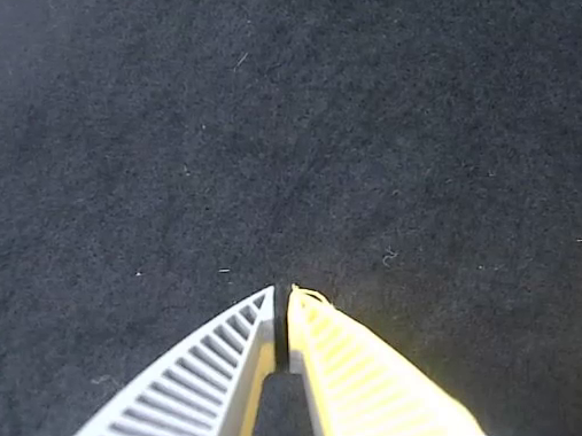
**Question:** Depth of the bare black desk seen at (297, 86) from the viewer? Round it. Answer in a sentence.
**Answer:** The depth of the bare black desk seen at (297, 86) is 18 centimetres.

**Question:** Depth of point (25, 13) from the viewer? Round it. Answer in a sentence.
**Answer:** The depth of point (25, 13) is 19 centimetres.

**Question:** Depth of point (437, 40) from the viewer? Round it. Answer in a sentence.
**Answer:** The depth of point (437, 40) is 18 centimetres.

